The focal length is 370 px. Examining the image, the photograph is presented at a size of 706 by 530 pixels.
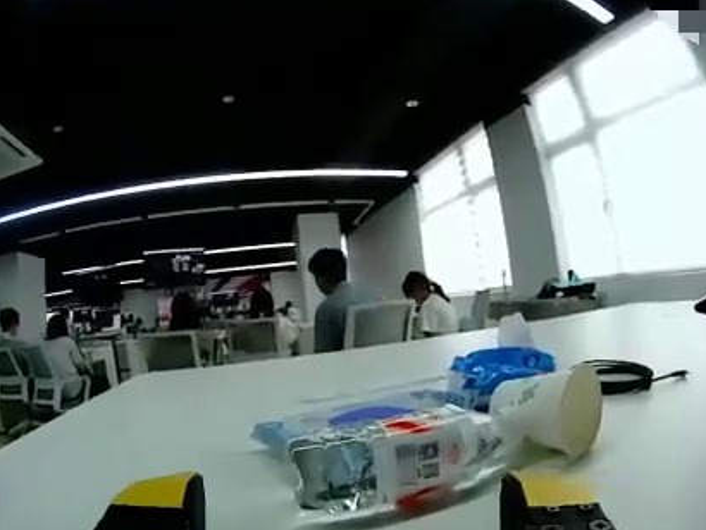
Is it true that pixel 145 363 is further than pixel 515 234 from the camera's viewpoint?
No

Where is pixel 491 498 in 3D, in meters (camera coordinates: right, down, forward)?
(0.092, 0.151, 0.191)

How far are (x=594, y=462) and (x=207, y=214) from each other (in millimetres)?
5762

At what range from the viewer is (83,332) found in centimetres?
321.3

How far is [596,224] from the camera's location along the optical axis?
2.31 metres

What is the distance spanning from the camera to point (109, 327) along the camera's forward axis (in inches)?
130.13

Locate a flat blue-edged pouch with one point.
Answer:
(334,420)

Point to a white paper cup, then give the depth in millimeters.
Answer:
[555,410], 219 millimeters

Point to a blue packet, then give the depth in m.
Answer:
(498, 369), 0.385 m

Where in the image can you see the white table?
(679, 501)

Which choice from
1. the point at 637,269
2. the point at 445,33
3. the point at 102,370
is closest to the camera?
the point at 637,269

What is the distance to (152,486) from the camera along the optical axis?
0.08 meters

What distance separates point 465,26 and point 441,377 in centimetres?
272.3

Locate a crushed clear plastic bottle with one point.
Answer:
[386, 463]

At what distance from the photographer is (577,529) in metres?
0.06

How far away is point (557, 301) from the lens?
87.41 inches

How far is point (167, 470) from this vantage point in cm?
27.5

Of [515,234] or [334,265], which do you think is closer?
[334,265]

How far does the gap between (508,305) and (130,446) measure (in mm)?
2962

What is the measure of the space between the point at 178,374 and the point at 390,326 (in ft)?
4.05

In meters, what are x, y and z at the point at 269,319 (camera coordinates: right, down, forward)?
(-0.700, 0.444, 2.968)

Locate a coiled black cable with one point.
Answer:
(619, 375)

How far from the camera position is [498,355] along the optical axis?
16.01 inches
